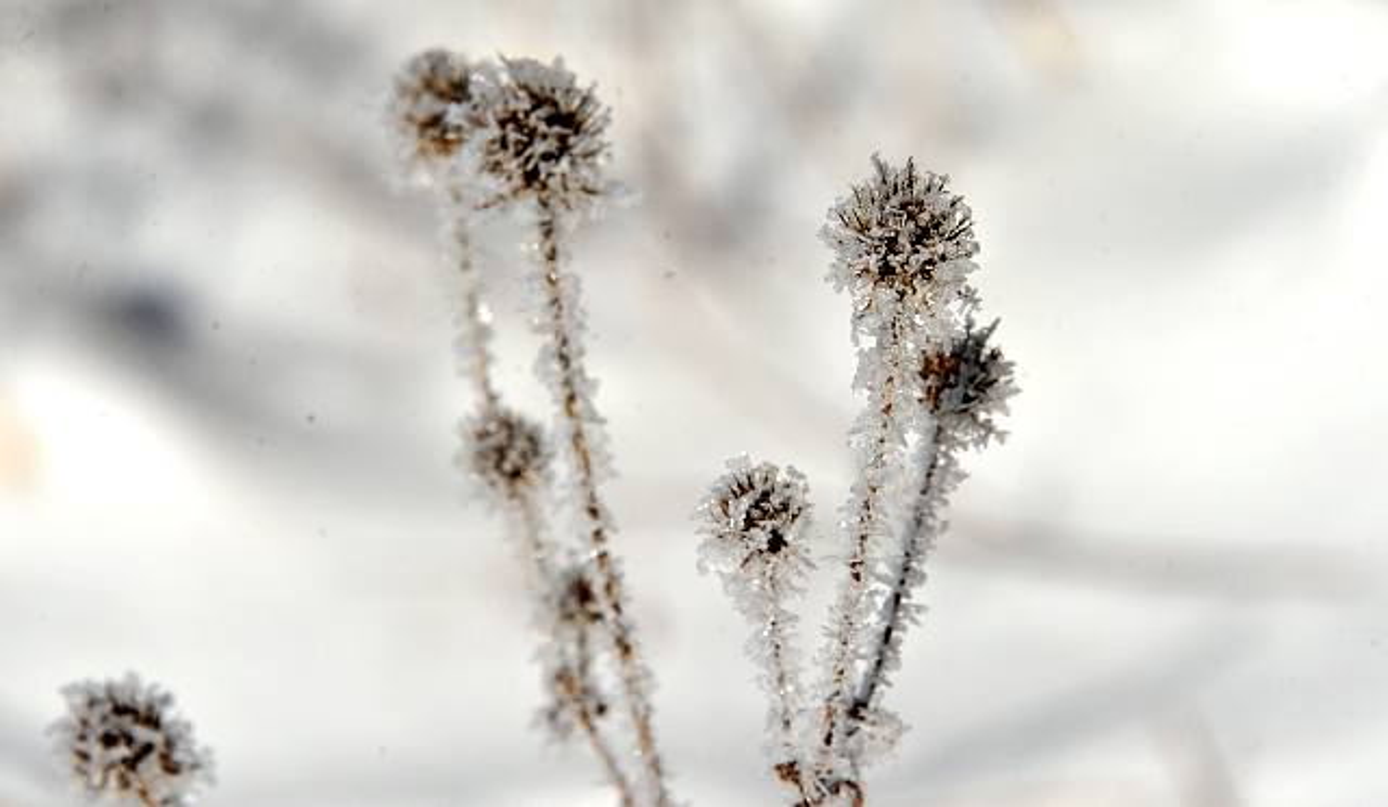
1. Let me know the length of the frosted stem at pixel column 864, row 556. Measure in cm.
6.0 cm
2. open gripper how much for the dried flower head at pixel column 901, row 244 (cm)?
2.0 cm
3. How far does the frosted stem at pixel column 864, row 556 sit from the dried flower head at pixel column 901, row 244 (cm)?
4.0 cm
